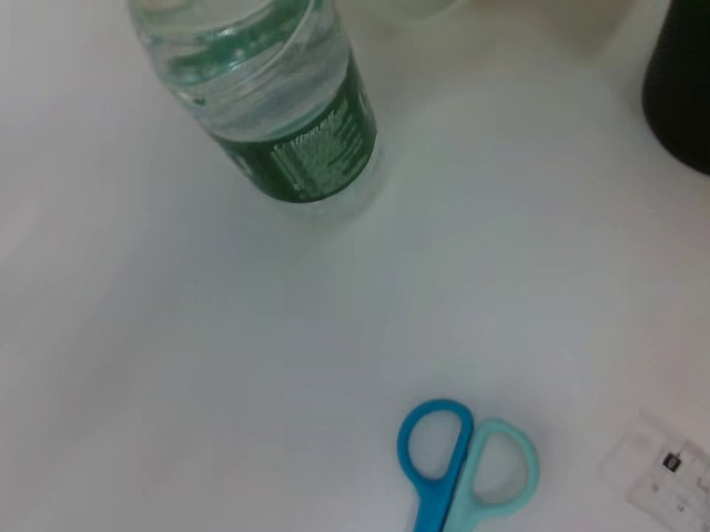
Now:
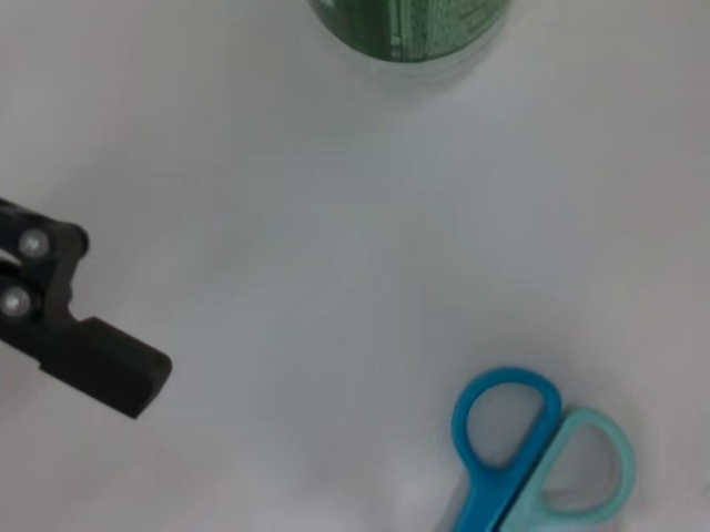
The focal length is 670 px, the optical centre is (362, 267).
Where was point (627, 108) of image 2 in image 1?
[479, 205]
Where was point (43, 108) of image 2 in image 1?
[90, 283]
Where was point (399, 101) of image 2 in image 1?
[326, 231]
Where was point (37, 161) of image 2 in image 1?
[87, 319]
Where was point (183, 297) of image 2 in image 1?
[193, 395]
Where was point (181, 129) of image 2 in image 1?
[182, 278]
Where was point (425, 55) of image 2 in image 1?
[322, 194]
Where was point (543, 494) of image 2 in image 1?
[475, 495]
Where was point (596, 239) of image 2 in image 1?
[476, 296]
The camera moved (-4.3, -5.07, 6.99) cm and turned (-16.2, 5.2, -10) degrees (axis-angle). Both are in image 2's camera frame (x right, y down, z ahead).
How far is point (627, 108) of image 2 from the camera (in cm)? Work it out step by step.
Same point in image 1: (479, 205)
Lens distortion: small
With the camera's turn undone = (479, 205) rotated by (16.2, -5.2, 10) degrees = (449, 24)
Disparity in x = 449 − 627 = -178 px
Pixels from centre = 449 − 362 = 87 px
Depth = (focal length × move right − pixels from centre × move ahead) ÷ disparity = (670 × (-4.3) − 87 × 6.99) ÷ (-178) = (-2881 − 608.13) ÷ (-178) = -3489.13 ÷ (-178) = 19.6 cm
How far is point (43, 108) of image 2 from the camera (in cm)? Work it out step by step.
Same point in image 1: (90, 283)
Lens distortion: small
With the camera's turn undone = (90, 283) rotated by (16.2, -5.2, 10) degrees = (21, 28)
Disparity in y = 28 − 108 = -80 px
Pixels from centre = 28 − 267 = -239 px
Depth = (focal length × move down − pixels from centre × move ahead) ÷ disparity = (670 × (-5.07) − (-239) × 6.99) ÷ (-80) = (-3396.9 − (-1670.61)) ÷ (-80) = -1726.29 ÷ (-80) = 21.6 cm
